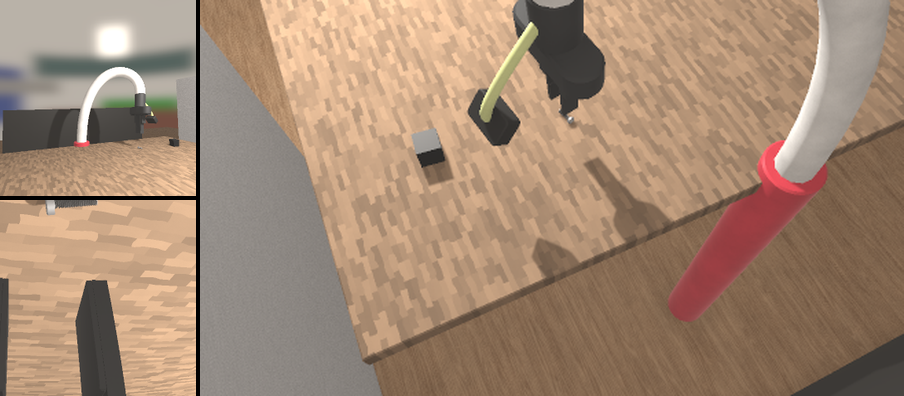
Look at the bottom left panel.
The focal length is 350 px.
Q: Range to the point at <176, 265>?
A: 25.1 cm
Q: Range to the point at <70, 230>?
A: 19.8 cm
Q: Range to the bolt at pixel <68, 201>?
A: 16.8 cm
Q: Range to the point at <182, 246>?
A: 23.1 cm
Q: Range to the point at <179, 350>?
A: 41.9 cm
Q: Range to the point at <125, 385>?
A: 52.1 cm
